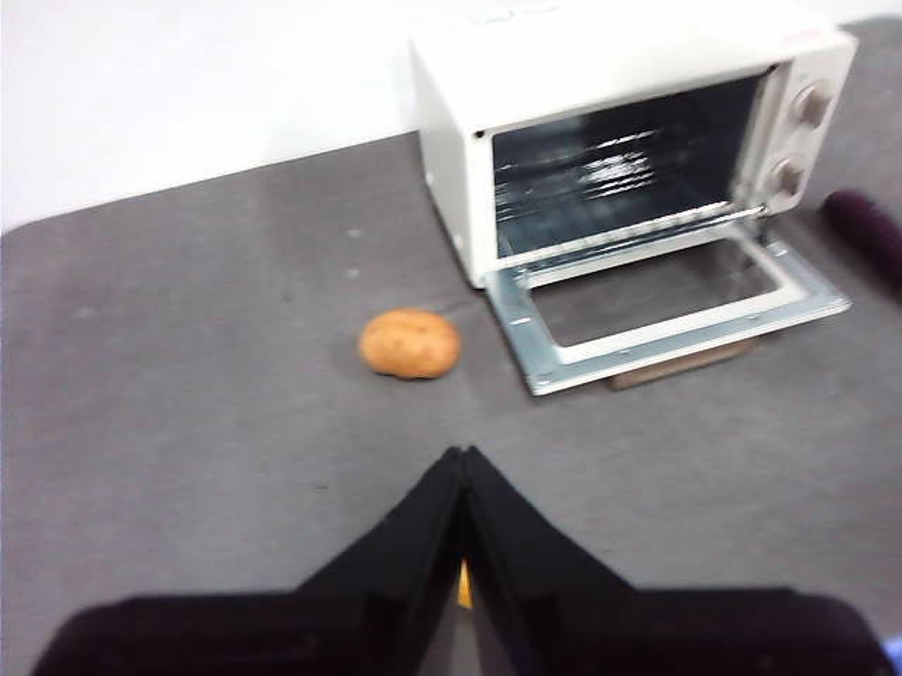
**In this wrist-cam shot, is the potato at (410, 345) on the left or the right side of the fingers? Return JSON.**
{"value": "left"}

**How far ahead of the fingertips is the potato at (410, 345), measured along the gripper's pointing direction? Give it in millimeters. Return JSON.**
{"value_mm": 425}

